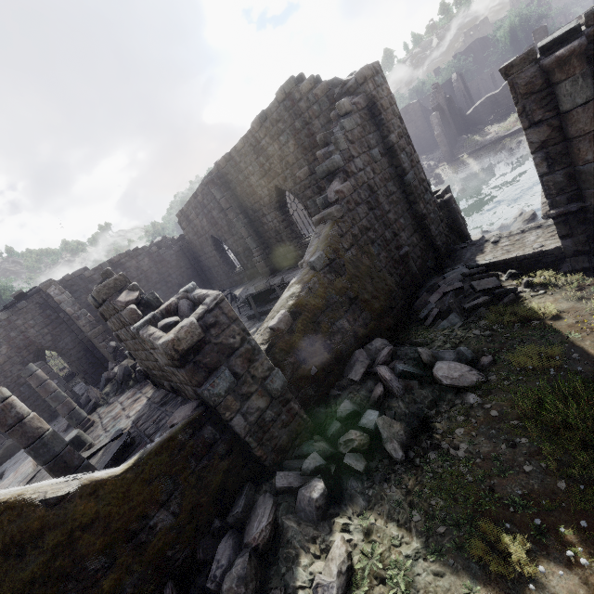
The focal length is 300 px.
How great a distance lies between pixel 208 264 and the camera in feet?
80.1

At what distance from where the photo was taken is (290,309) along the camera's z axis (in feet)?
22.9

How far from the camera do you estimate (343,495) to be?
16.7 feet

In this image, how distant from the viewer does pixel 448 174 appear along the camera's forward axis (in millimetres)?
33844

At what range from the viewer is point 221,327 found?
541cm

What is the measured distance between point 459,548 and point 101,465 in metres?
8.13

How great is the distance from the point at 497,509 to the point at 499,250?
8.70m

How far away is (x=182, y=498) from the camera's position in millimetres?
5004

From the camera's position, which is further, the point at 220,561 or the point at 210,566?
the point at 210,566

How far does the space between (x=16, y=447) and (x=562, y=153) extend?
2544cm

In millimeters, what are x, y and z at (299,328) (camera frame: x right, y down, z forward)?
(54, 729, 6965)

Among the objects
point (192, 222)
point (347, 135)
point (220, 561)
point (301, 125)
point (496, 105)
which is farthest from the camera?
point (496, 105)

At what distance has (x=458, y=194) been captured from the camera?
98.2 feet

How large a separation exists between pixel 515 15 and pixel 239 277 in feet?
241

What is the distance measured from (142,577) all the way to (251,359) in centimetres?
362

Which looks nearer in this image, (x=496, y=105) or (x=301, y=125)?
(x=301, y=125)

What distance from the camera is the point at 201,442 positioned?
5.25m

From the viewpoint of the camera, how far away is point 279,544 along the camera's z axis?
4.61m

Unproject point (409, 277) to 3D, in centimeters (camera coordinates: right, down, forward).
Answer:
(393, -66, 1034)

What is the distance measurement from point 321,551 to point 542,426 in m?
3.90

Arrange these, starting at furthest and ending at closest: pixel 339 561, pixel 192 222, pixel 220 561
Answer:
pixel 192 222, pixel 220 561, pixel 339 561

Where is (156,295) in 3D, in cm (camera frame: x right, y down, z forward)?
(-322, -3, 679)
